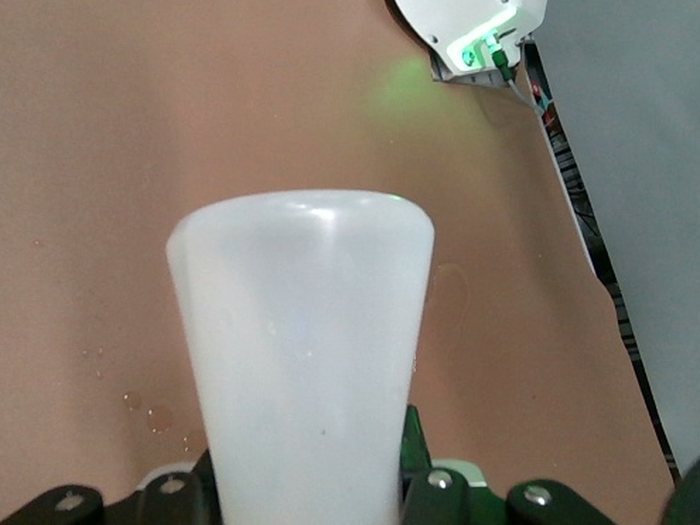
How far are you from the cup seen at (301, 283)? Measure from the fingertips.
2.8 in
